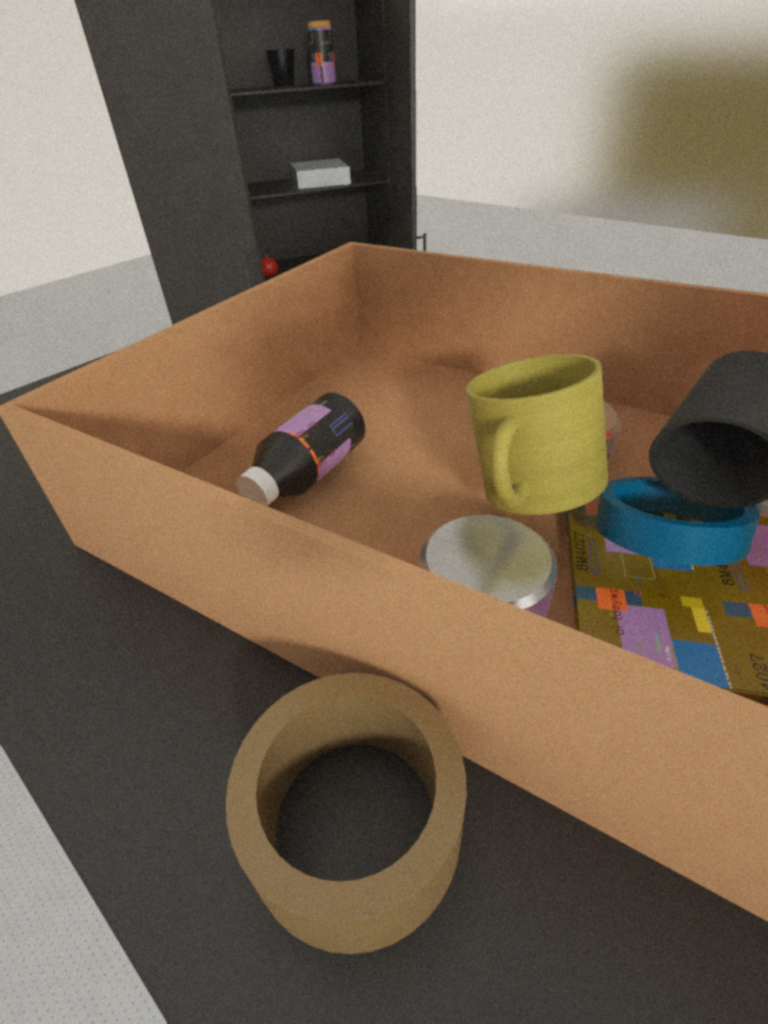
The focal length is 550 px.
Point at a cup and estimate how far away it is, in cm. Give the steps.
Position in the image: (719, 448)
Endpoints: (708, 366), (708, 505)
Span in pixels = 505 - 366 = 139 px
Physical span ~ 8.8 cm
Distance from the camera = focal length * physical span / span in pixels = 550 * 8.8 / 139 = 34.8 cm
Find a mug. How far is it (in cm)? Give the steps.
Position in the image: (543, 434)
Endpoints: (477, 446), (604, 425)
Span in pixels = sqrt((604 - 477)**2 + (446 - 425)**2) = 129 px
Physical span ~ 8.0 cm
Distance from the camera = focal length * physical span / span in pixels = 550 * 8.0 / 129 = 34.1 cm
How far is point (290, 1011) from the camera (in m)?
0.212
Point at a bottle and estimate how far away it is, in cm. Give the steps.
Position in the image: (303, 449)
Endpoints: (279, 427), (320, 477)
Span in pixels = sqrt((320 - 279)**2 + (477 - 427)**2) = 65 px
Physical span ~ 5.1 cm
Distance from the camera = focal length * physical span / span in pixels = 550 * 5.1 / 65 = 43.2 cm
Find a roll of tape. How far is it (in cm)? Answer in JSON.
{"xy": [302, 741], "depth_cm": 26.9}
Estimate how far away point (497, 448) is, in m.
0.314
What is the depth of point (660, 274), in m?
3.423
